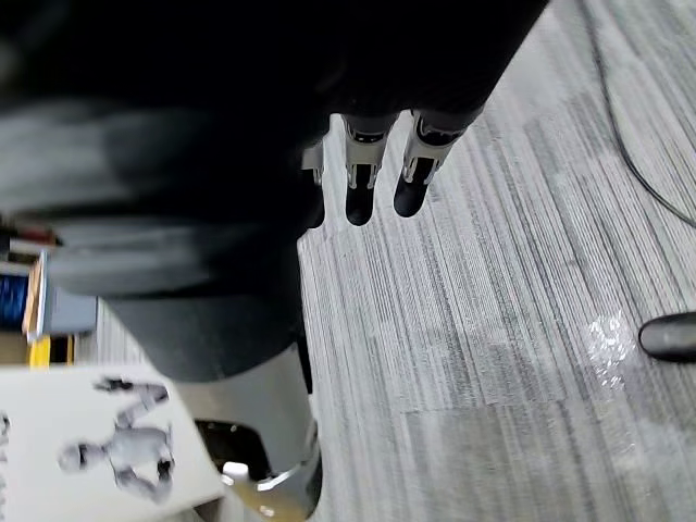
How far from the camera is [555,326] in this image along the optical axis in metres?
0.484

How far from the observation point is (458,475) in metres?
0.542

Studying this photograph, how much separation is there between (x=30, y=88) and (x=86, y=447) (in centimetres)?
103.1

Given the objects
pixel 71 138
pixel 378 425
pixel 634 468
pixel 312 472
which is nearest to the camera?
pixel 71 138

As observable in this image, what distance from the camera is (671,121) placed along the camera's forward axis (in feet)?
1.423

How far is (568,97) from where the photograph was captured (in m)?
0.517

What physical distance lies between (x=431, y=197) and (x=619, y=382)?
16.32 inches

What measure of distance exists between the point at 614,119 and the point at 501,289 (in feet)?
0.985

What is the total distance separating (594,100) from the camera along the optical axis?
0.494 m

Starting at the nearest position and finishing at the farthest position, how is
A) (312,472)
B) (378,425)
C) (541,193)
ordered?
(312,472)
(541,193)
(378,425)

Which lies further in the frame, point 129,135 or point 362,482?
point 362,482

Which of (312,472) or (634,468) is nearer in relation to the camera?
(312,472)

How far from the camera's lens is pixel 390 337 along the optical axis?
66.9cm

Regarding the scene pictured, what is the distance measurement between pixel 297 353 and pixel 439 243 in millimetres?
593

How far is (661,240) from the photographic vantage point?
0.426 meters

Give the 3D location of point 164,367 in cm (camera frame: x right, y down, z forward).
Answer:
(-3.0, 1.6, 5.5)

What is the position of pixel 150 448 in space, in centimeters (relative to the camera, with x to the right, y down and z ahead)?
(-51.0, 46.4, 87.0)

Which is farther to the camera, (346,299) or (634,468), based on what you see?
(346,299)

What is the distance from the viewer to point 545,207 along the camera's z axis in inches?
20.27

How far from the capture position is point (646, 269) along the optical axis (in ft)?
1.416

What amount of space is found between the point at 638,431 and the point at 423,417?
0.994 ft

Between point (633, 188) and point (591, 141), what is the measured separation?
0.312ft

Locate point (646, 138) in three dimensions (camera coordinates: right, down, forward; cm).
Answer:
(43.4, -19.5, 44.9)
